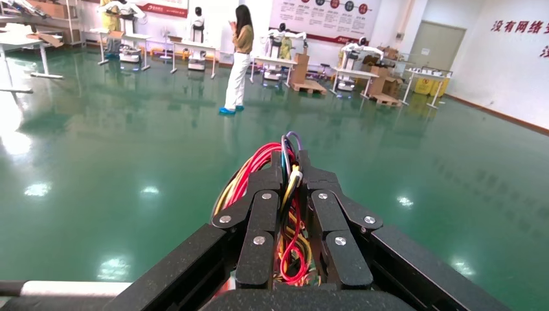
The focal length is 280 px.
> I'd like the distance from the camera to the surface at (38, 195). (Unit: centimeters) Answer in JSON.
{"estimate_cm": 214.1}
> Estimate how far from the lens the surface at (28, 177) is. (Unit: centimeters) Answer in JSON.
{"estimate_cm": 230.1}
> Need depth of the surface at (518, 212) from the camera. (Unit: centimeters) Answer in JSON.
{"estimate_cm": 300.6}
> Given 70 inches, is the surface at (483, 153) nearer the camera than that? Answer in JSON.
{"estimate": false}
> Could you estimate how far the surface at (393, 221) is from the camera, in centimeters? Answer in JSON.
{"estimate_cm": 257.6}
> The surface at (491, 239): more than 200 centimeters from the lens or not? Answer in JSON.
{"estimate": true}
